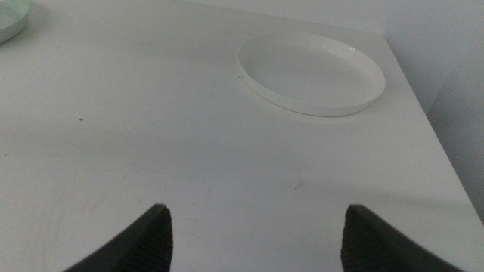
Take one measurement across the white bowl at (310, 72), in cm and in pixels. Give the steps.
Actual span ≈ 18.0 cm
Edge pixels: (237, 53), (381, 94)
Apparent span = sqrt((381 - 237)^2 + (94 - 53)^2) = 150 px
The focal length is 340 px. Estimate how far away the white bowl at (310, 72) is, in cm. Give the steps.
Depth = focal length * actual span / apparent span = 340 * 18.0 / 150 = 40.8 cm
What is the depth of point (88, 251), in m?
0.22
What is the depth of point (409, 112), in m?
0.40
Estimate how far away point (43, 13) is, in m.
0.50
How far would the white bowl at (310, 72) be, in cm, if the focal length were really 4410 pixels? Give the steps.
Depth = focal length * actual span / apparent span = 4410 * 18.0 / 150 = 529.2 cm
